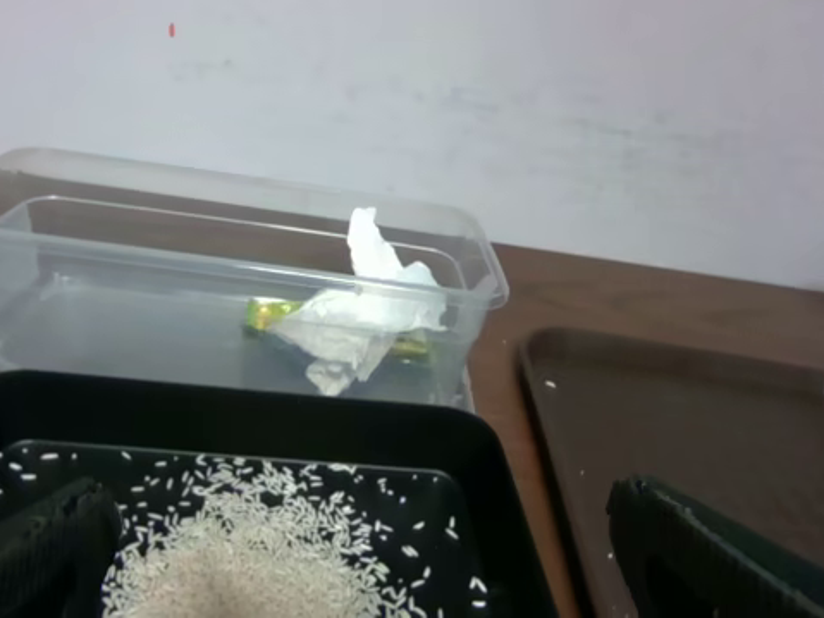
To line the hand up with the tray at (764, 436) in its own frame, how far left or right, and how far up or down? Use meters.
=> Shift 0.289 m right and 0.182 m down.
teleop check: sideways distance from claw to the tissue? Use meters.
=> Probably 0.007 m left.
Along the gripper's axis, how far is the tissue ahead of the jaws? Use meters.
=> 0.201 m in the pointing direction.
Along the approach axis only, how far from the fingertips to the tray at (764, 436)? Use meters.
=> It's 0.244 m.
